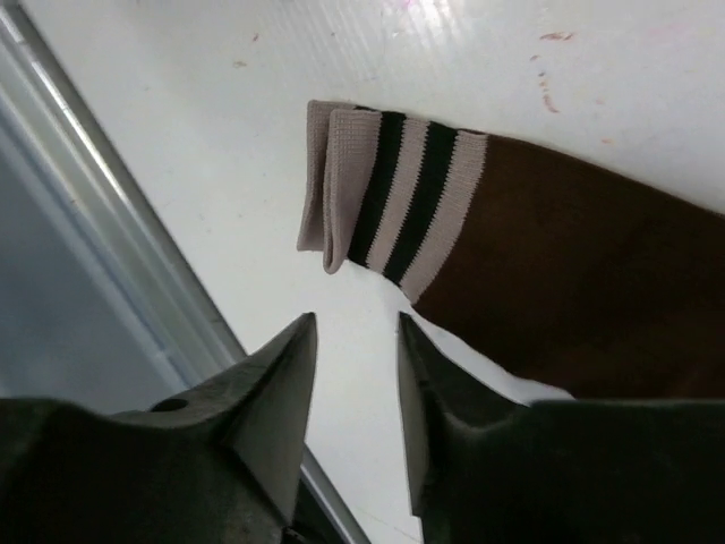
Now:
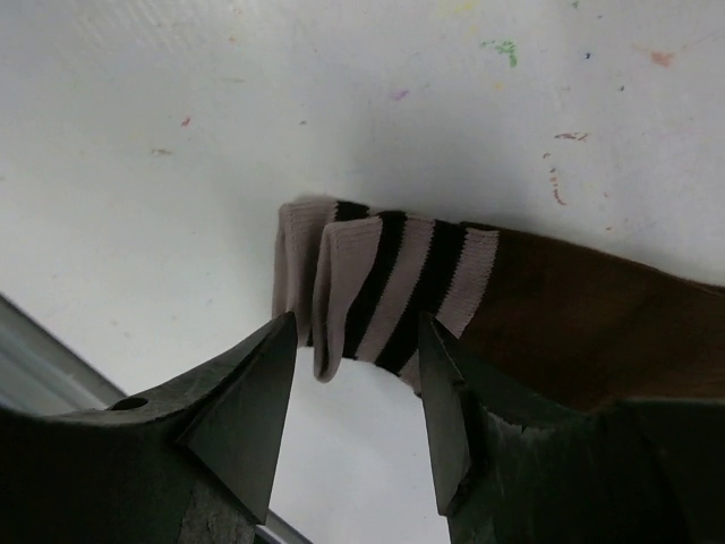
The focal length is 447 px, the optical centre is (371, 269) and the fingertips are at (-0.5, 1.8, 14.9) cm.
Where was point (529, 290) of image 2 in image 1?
[519, 202]
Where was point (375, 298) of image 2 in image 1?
[381, 201]
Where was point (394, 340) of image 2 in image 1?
[398, 247]
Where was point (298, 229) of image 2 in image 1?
[316, 120]
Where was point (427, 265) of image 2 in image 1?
[424, 167]
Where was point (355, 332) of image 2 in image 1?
[364, 235]
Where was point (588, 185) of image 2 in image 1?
[579, 90]
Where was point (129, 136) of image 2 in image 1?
[220, 51]
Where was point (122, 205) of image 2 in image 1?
[213, 111]
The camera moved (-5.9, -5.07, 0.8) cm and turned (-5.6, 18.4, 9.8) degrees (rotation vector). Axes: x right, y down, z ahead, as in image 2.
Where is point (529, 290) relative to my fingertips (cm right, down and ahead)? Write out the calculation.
Match in image 1: (519, 202)
Lens distortion: small
Corrected for the turn = (519, 202) rotated by (5.6, -18.4, -9.8) degrees = (356, 149)
Shift in x = 356 - 529 = -173 px
Pixels from centre = 356 - 371 = -15 px
Depth = (focal length · move right - pixels from centre · move ahead) / shift = (447 · (-5.9) - (-15) · 0.8) / (-173) = (-2637.3 - (-12)) / (-173) = -2625.3 / (-173) = 15.2 cm
Right of the camera = (x - centre x) · depth / focal length = (529 - 371) · 15.2 / 447 = 5.4 cm
Down from the camera = (y - centre y) · depth / focal length = (290 - 269) · 15.2 / 447 = 0.7 cm
Offset = (right, down, depth) - fingertips = (5.4, 0.7, 15.2) - (-0.5, 1.8, 14.9) = (5.9, -1.1, 0.3) cm
Between the fingers? no
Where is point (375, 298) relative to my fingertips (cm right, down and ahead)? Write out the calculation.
Match in image 1: (381, 201)
Lens distortion: small
Corrected for the turn = (381, 201) rotated by (5.6, -18.4, -9.8) degrees = (216, 163)
Shift in x = 216 - 375 = -159 px
Pixels from centre = 216 - 371 = -155 px
Depth = (focal length · move right - pixels from centre · move ahead) / shift = (447 · (-5.9) - (-155) · 0.8) / (-159) = (-2637.3 - (-124)) / (-159) = -2513.3 / (-159) = 15.8 cm
Right of the camera = (x - centre x) · depth / focal length = (375 - 371) · 15.8 / 447 = 0.1 cm
Down from the camera = (y - centre y) · depth / focal length = (298 - 269) · 15.8 / 447 = 1.0 cm
Offset = (right, down, depth) - fingertips = (0.1, 1.0, 15.8) - (-0.5, 1.8, 14.9) = (0.6, -0.8, 0.9) cm
Between the fingers? maybe
